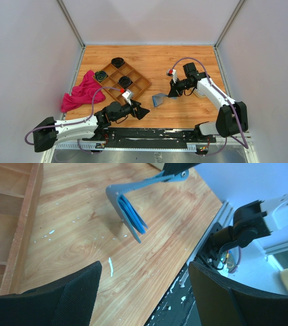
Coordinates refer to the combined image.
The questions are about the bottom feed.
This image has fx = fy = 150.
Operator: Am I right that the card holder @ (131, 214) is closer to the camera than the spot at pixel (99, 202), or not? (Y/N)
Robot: Y.
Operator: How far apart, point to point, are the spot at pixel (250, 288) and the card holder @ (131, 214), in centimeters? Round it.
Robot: Roughly 18 cm in a straight line.
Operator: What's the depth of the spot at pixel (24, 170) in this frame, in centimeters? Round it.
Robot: Roughly 23 cm.
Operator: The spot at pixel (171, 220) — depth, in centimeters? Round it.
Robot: Around 39 cm.
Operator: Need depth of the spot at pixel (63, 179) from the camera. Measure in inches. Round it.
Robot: Maybe 11 in.
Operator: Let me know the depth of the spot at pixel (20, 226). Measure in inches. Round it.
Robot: Depth: 6 in.
